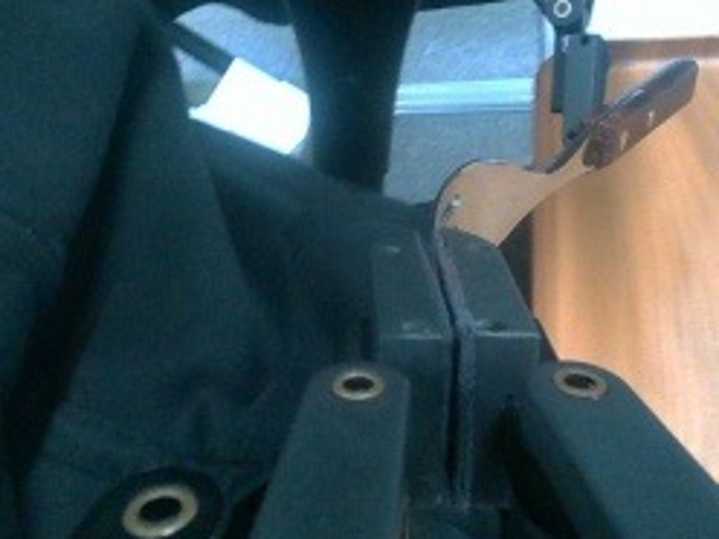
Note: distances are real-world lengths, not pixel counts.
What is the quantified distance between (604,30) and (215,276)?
0.256m

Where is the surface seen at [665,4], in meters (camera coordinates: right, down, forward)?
(0.174, -0.151, 0.348)

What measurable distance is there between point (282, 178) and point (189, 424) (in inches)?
4.81

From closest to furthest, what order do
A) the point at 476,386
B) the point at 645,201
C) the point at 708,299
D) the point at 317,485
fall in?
the point at 317,485 → the point at 476,386 → the point at 708,299 → the point at 645,201

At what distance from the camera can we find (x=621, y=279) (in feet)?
0.797

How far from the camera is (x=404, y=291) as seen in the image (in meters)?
0.094

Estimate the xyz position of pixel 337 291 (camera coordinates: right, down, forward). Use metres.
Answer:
(-0.009, 0.009, 0.257)

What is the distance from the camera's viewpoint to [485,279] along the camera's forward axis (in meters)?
0.095

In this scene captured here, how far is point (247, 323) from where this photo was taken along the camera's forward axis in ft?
0.826

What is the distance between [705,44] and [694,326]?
0.166 metres

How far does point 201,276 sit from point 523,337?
184mm

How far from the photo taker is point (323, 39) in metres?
0.436

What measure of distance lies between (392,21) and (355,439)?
0.408m

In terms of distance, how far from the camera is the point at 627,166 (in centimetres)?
27.8

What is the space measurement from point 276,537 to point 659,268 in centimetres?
22.8

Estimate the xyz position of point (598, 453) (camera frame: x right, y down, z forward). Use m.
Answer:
(0.023, 0.018, 0.061)

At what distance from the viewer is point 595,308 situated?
0.238 m

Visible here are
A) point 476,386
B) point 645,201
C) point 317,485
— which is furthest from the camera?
point 645,201

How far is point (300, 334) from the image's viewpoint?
25.5 centimetres

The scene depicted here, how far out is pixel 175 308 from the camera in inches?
9.23

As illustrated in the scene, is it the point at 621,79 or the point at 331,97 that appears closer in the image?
the point at 621,79

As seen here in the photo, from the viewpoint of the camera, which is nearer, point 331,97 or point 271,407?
point 271,407

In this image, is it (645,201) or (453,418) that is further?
(645,201)
